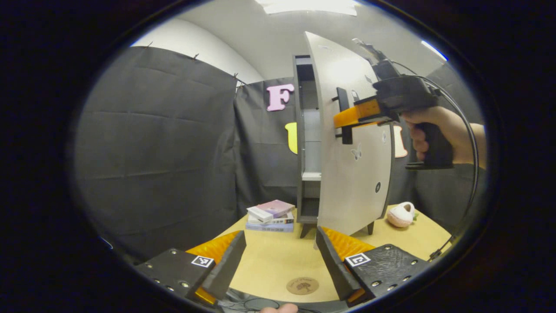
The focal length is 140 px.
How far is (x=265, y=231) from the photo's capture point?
64.5 cm

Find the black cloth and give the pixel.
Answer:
[152,148]

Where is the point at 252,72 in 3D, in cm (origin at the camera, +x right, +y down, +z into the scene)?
(-50.1, -197.9, 228.7)

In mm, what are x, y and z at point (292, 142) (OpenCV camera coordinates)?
(132, -146, 1148)

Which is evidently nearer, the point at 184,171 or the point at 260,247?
the point at 260,247

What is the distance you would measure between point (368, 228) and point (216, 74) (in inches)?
69.54

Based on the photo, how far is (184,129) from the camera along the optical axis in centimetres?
80.5

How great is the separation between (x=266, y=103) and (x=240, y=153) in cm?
59.9

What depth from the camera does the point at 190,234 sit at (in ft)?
2.46

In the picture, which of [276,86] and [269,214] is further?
[276,86]

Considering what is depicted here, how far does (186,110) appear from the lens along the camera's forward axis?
0.81 m

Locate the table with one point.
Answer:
[278, 265]

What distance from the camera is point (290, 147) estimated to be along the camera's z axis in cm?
114.6

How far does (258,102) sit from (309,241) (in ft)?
4.36

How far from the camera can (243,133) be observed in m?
1.23

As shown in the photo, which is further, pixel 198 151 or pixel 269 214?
pixel 198 151

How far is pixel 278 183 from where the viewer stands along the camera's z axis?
1.13 m

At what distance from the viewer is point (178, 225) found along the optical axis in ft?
2.25

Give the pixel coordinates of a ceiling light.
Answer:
[310,5]

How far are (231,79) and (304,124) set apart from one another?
1.10 meters
